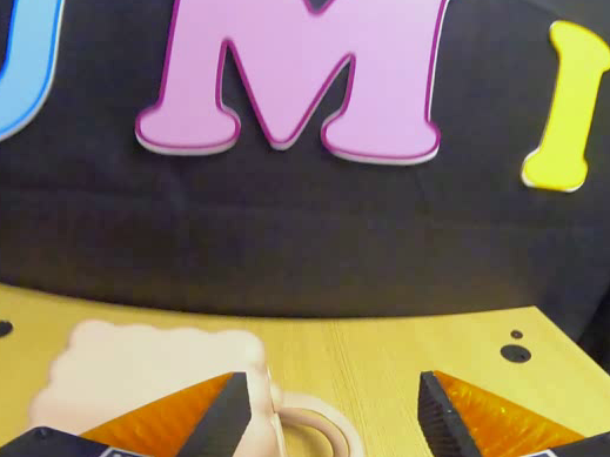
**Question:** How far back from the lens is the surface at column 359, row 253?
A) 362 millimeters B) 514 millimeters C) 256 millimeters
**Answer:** B

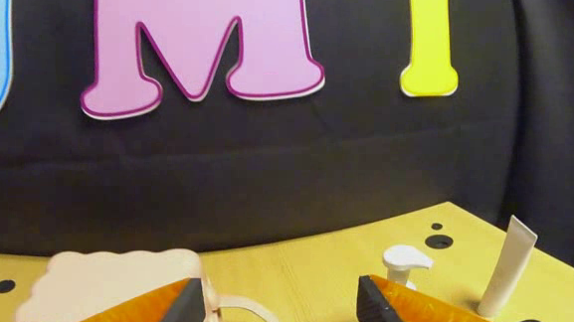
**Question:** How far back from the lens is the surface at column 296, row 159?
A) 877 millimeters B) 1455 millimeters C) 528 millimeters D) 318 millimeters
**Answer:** C

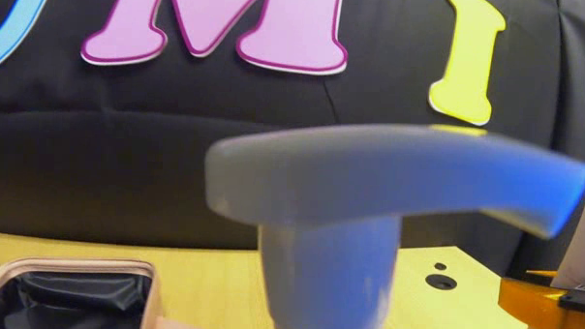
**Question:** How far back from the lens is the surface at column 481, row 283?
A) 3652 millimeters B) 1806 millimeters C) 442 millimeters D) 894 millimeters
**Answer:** C

